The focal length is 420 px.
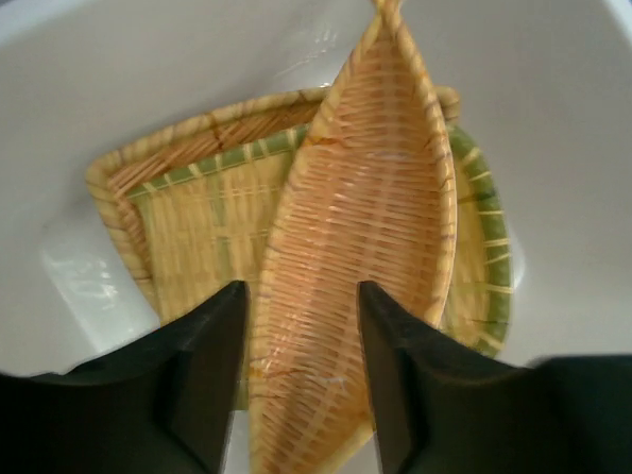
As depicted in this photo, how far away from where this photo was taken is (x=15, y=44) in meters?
0.15

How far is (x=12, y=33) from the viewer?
0.15 meters

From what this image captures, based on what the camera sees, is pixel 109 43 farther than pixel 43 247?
No

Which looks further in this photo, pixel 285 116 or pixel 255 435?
pixel 285 116

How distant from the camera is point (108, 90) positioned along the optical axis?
201 mm

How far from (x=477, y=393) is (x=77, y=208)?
11.59 inches

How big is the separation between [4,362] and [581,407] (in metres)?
0.25

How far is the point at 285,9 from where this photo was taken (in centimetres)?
22.2

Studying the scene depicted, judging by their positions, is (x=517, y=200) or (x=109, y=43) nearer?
(x=109, y=43)

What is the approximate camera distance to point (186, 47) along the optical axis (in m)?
0.21

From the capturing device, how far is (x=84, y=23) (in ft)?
0.53

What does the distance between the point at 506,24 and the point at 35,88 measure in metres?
0.23

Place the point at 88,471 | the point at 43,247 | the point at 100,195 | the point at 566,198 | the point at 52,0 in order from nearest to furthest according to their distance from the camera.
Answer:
the point at 88,471
the point at 52,0
the point at 100,195
the point at 566,198
the point at 43,247

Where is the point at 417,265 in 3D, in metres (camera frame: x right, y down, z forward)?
(0.047, 0.013, 0.190)

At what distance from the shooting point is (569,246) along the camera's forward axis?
26.8 centimetres

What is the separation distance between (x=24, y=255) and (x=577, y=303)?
1.154 feet

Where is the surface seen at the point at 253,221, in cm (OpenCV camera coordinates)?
(-3.4, -0.8, 22.6)

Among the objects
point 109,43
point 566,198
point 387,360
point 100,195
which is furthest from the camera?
point 566,198

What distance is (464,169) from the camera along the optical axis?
9.49 inches

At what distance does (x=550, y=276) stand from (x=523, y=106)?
0.411 feet

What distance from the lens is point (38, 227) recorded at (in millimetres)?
262

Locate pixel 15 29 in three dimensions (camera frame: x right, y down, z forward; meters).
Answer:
(-0.109, -0.076, 0.151)

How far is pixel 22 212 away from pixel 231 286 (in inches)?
7.01
